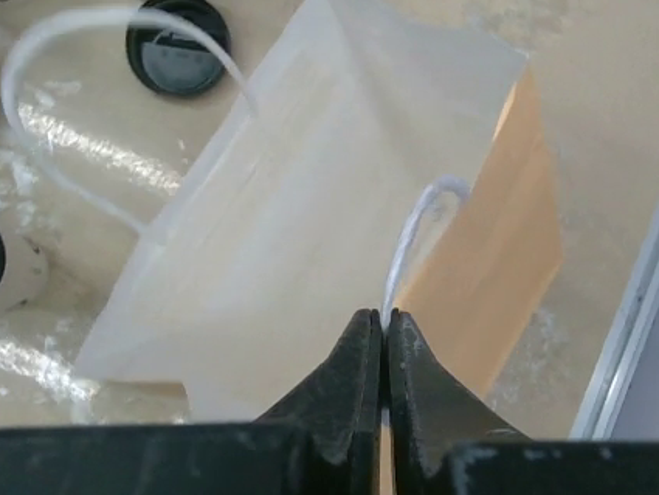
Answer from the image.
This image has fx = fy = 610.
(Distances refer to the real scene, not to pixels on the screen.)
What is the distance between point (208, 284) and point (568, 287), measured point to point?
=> ~33.4 centimetres.
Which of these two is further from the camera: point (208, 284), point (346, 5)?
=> Point (346, 5).
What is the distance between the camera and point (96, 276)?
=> ~54.7 centimetres.
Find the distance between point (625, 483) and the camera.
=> ~3.0 centimetres.
